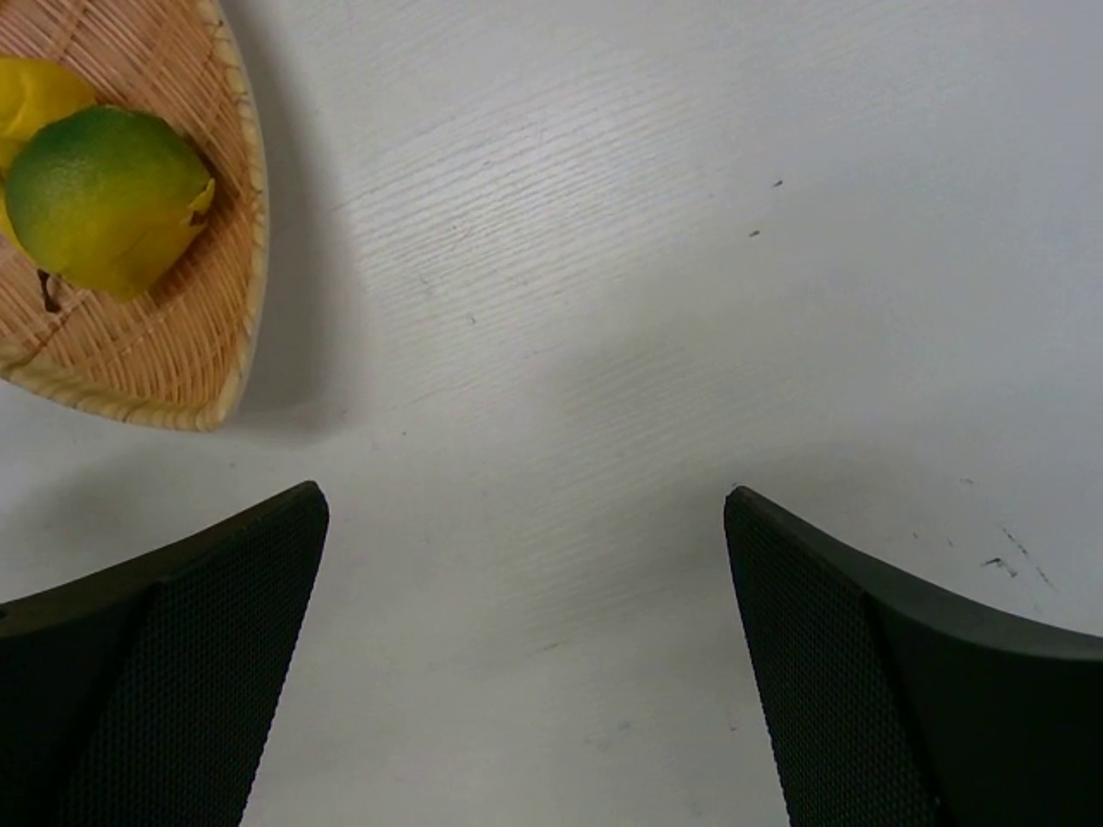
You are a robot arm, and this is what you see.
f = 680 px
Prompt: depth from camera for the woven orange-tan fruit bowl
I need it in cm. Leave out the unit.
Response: 29.8

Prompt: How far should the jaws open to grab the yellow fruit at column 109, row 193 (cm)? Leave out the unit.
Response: 7.6

